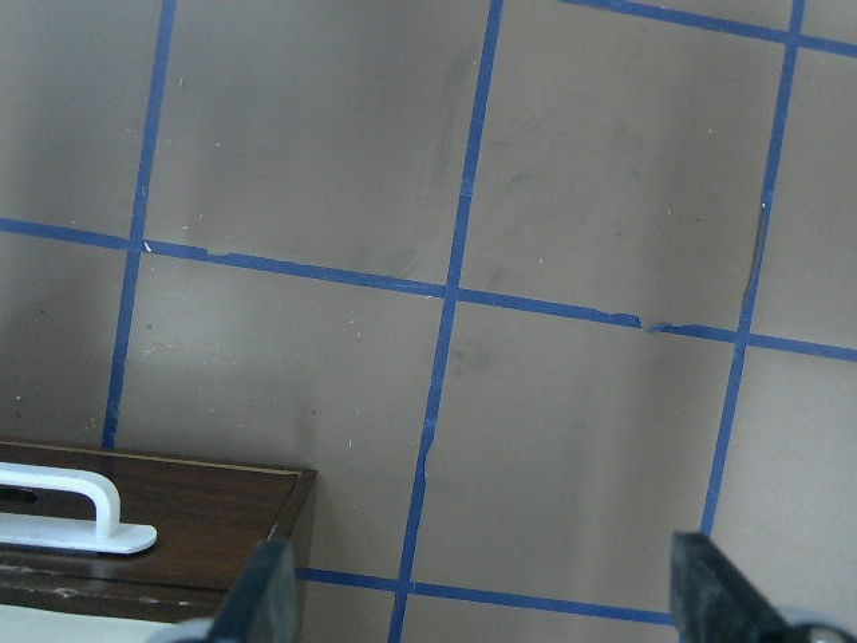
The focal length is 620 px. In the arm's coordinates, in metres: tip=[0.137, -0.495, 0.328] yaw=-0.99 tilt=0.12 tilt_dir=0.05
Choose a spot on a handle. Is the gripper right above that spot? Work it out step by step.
Handle: at (105, 535)
Where the gripper would land: (426, 395)
Gap right in the picture ~ -0.193 m
Gap up in the picture ~ -0.060 m
Picture right, in the arm's axes = (cos(yaw), sin(yaw)) = (cos(-0.99), sin(-0.99)) = (0.549, -0.836)
Picture up, in the arm's axes = (-sin(yaw), cos(yaw)) = (0.836, 0.549)
Move = gap right * picture right + gap up * picture up = -0.193 * (0.549, -0.836) + (-0.060) * (0.836, 0.549) = (-0.156, 0.128) m
Goal = tip + move = (0.137, -0.495) + (-0.156, 0.128) = (-0.019, -0.367) m
Distance to move = sqrt((-0.156)**2 + 0.128**2) = 0.202 m
Lined up (within 0.02 m)? 0.202 >= 0.02, so no
